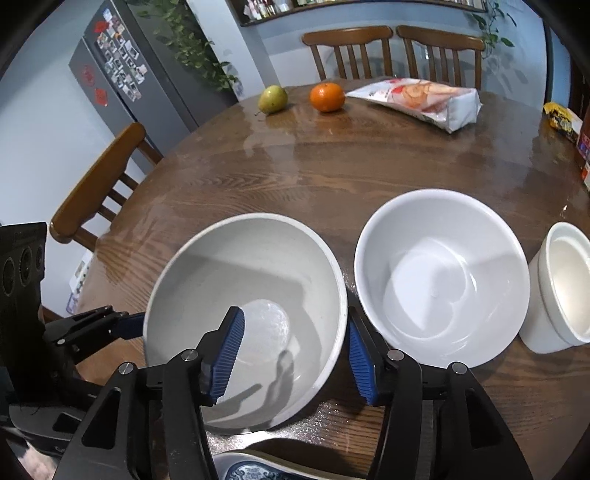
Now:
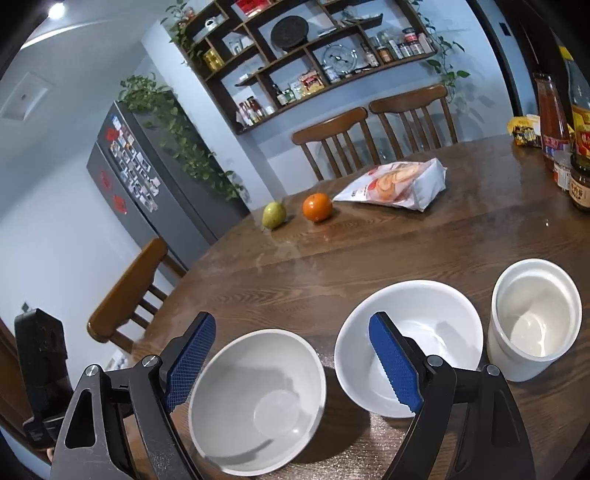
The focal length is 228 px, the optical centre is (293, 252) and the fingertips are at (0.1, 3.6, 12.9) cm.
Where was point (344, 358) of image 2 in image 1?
[365, 269]
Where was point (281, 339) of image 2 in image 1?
[280, 229]
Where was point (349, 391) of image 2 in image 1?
[369, 311]
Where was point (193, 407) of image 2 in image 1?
[152, 309]
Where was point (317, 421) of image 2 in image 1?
[334, 359]
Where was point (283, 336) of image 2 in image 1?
[284, 226]
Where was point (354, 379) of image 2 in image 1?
[374, 297]
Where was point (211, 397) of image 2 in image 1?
[177, 296]
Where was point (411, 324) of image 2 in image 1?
[435, 244]
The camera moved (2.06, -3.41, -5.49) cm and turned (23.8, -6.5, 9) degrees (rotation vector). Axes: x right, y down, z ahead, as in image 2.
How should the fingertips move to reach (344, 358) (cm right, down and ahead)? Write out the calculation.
Same point in image 1: (365, 269)
Lens distortion: small
Corrected for the turn = (365, 269) rotated by (-23.8, 6.5, -9) degrees = (416, 360)
Disparity in x = 416 − 344 = 72 px
Pixels from centre = 416 − 293 = 123 px
Depth = (focal length × move right − pixels from centre × move ahead) ÷ disparity = (228 × 2.06 − 123 × (-5.49)) ÷ 72 = (469.68 − (-675.27)) ÷ 72 = 1144.95 ÷ 72 = 15.9 cm
Right of the camera ≈ 3.9 cm
Down from the camera ≈ 8.2 cm
Offset = (right, down, depth) − fingertips = (3.9, 8.2, 15.9) − (0.1, 3.6, 12.9) = (3.8, 4.6, 3.0) cm
Is that point where the fingertips would close? no
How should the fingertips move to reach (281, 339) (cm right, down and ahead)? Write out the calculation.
Same point in image 1: (280, 229)
Lens distortion: small
Corrected for the turn = (280, 229) rotated by (-23.8, 6.5, -9) degrees = (310, 326)
Disparity in x = 310 − 281 = 29 px
Pixels from centre = 310 − 293 = 17 px
Depth = (focal length × move right − pixels from centre × move ahead) ÷ disparity = (228 × 2.06 − 17 × (-5.49)) ÷ 29 = (469.68 − (-93.33)) ÷ 29 = 563.01 ÷ 29 = 19.4 cm
Right of the camera ≈ -1.0 cm
Down from the camera ≈ 7.8 cm
Offset = (right, down, depth) − fingertips = (-1.0, 7.8, 19.4) − (0.1, 3.6, 12.9) = (-1.1, 4.2, 6.5) cm
Is that point where the fingertips would close? no
